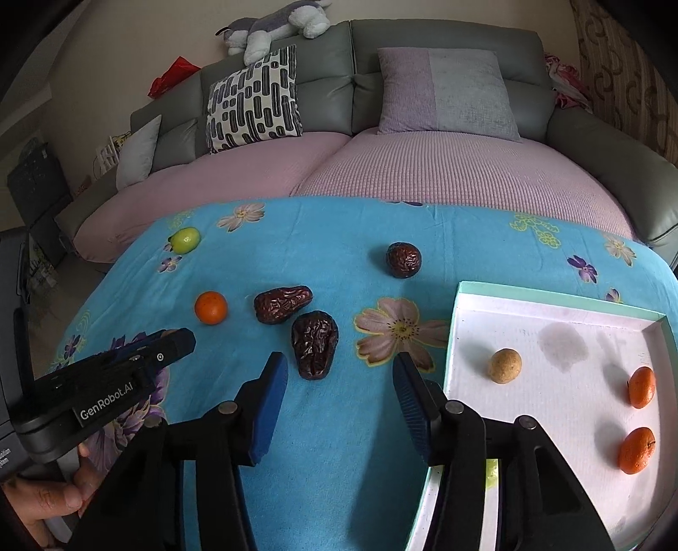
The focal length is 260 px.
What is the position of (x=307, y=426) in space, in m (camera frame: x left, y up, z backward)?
(0.021, -0.095, -0.165)

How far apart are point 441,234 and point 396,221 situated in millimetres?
60

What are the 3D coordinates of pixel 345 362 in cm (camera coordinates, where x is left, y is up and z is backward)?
(-0.6, -5.6, -19.8)

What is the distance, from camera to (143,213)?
635mm

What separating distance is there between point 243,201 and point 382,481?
0.450 meters

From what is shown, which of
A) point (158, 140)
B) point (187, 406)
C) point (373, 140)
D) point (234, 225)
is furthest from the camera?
point (158, 140)

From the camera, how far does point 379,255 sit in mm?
274

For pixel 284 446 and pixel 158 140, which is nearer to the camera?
pixel 284 446

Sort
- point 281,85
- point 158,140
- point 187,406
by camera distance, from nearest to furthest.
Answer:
point 187,406, point 281,85, point 158,140

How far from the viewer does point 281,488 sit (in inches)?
5.30

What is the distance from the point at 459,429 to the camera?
6.5 centimetres

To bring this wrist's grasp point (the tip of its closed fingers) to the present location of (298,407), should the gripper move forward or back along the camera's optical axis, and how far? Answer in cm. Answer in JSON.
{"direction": "forward", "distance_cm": 4.7}

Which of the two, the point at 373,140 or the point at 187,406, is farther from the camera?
the point at 373,140

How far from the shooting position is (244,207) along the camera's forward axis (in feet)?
1.323

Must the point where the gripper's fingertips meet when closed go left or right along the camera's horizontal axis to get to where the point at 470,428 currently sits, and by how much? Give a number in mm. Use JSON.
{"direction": "right", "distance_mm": 40}

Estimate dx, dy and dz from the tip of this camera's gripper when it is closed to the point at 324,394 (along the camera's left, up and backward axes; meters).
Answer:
(0.011, -0.039, -0.052)

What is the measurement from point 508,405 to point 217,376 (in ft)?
0.770

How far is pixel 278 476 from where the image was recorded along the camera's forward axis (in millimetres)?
141

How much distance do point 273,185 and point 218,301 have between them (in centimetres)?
35.2

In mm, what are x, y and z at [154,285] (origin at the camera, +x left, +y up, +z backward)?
(269, 10, -312)

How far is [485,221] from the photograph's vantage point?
284 millimetres

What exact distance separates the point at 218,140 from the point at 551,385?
3.427ft

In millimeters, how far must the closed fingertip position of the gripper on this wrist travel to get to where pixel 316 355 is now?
58

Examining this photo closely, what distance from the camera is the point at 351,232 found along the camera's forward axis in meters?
0.308

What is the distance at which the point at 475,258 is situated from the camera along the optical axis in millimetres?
246

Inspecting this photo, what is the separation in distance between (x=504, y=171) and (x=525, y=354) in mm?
369

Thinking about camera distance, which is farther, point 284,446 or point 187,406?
point 187,406
